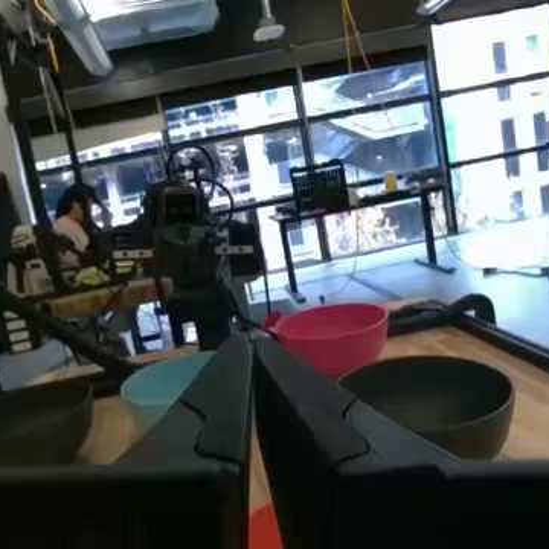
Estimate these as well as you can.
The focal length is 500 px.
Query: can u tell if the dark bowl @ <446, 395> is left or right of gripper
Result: right
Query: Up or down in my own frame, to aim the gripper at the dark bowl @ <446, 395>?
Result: down
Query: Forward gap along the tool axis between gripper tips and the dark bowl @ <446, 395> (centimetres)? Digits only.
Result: 30.1
